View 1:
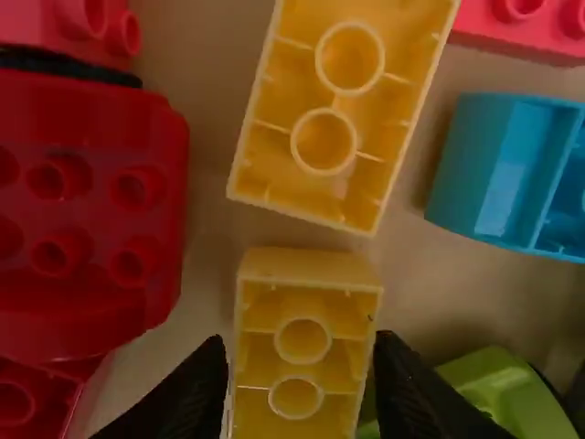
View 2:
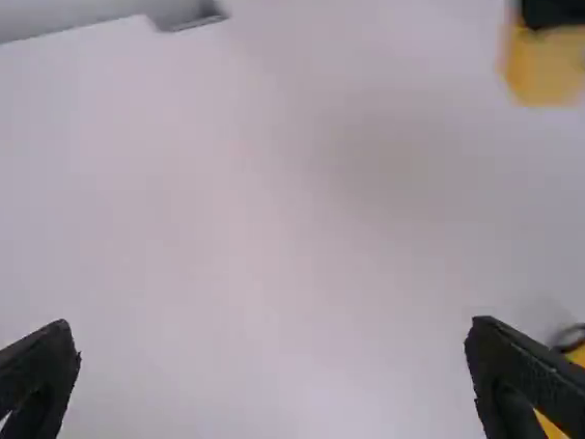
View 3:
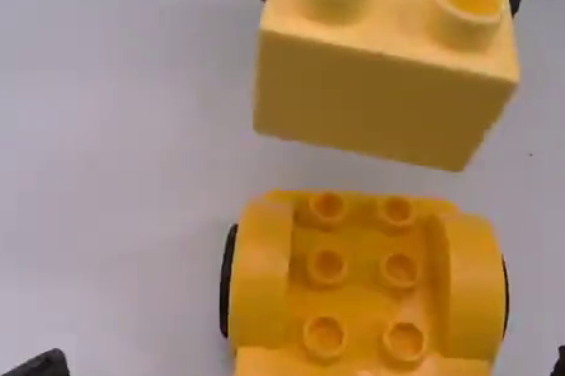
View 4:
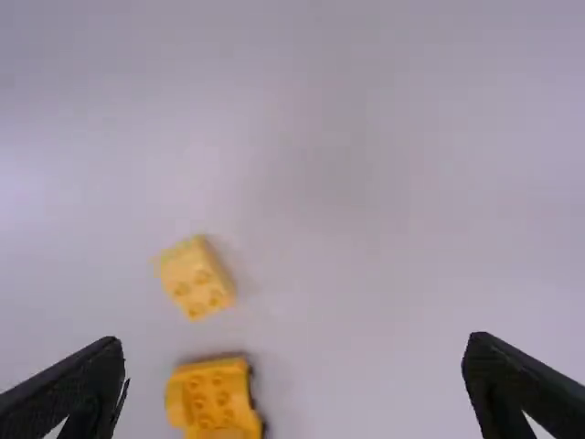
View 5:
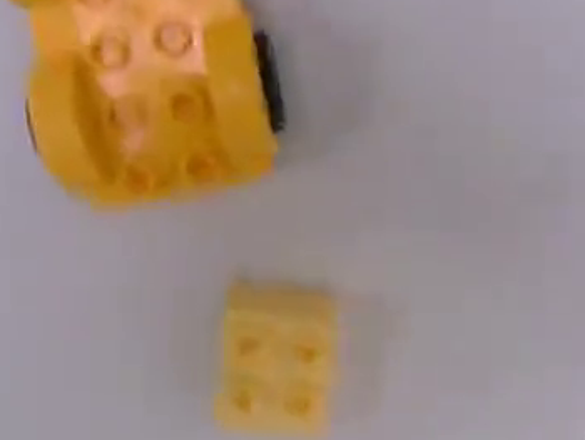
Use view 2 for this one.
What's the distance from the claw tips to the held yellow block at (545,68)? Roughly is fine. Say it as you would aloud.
five inches
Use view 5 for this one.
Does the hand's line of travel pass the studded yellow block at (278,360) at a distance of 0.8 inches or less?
nope
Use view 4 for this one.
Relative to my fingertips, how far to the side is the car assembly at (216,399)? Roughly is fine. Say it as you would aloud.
two inches left
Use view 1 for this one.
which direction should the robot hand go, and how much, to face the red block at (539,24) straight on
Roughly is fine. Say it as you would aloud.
two inches right, three inches up
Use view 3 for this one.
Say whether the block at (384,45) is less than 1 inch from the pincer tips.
nope
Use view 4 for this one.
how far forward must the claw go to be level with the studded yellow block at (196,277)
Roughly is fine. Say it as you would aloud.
five inches
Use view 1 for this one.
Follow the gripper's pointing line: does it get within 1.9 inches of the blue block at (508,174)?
nope
